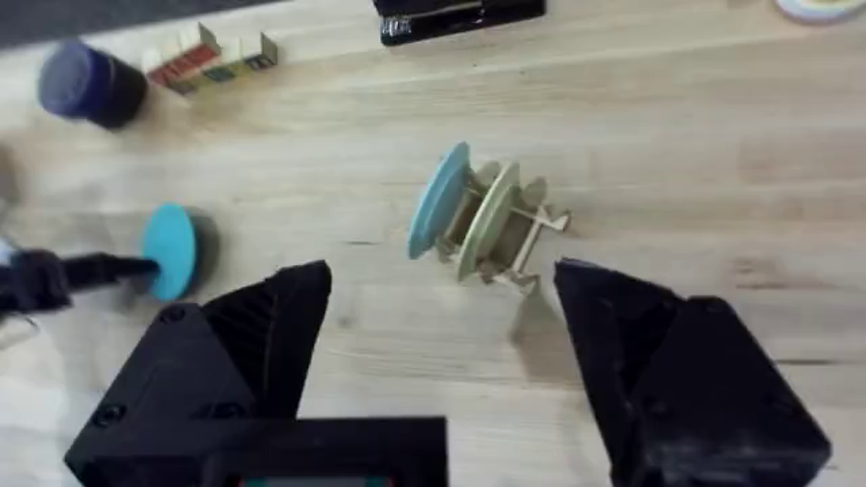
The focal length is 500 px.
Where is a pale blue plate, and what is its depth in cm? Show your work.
Position in the image: (443, 194)
Endpoints: (411, 258), (467, 146)
Size in pixels = sqrt((467 - 411)^2 + (258 - 146)^2) = 125 px
True size ≈ 10.8 cm
Depth = focal length * true size / size in pixels = 500 * 10.8 / 125 = 43.2 cm
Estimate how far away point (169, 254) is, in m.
0.591
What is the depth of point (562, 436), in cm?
43.5
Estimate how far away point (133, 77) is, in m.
0.664
